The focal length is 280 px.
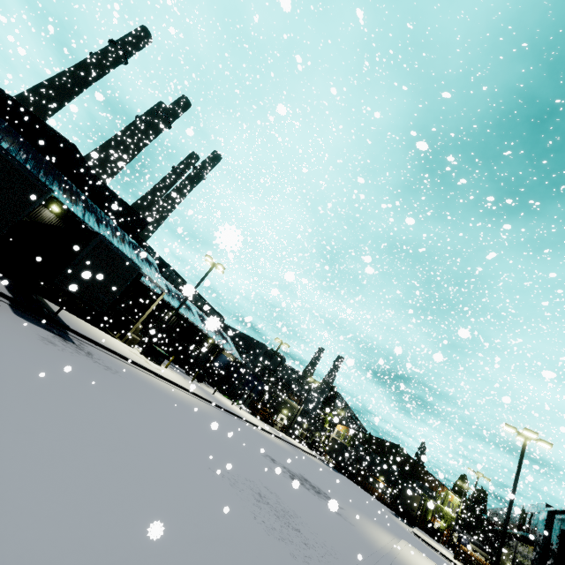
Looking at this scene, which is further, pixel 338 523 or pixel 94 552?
pixel 338 523

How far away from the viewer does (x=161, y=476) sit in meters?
6.62

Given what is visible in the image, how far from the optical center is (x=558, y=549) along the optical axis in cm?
930

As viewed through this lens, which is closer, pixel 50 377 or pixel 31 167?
pixel 50 377

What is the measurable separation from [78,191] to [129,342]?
13654mm

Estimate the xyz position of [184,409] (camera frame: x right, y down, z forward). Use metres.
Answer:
(-5.36, 6.96, 15.53)

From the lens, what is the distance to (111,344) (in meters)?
18.0

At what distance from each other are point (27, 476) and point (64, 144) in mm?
27618

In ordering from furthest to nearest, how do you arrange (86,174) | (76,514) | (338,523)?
(86,174) > (338,523) > (76,514)

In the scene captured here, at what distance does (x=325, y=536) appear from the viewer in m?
10.5

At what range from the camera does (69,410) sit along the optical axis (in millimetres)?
6746

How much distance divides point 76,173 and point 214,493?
27.4 m

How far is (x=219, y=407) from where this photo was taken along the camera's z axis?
24812mm

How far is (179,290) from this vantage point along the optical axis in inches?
1779

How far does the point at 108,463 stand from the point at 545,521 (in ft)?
49.5

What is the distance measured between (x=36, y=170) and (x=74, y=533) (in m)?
23.4

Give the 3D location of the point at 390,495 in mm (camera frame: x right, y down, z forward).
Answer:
(20277, 39975, 52969)

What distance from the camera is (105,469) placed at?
5438mm

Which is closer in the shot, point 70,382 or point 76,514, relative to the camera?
point 76,514

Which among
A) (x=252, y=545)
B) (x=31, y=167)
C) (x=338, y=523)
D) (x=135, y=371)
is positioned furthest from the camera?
(x=31, y=167)

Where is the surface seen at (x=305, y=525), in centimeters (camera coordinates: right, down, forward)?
(84, 874, 1015)

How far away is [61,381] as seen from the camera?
8.03 meters

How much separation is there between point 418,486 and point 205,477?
200ft
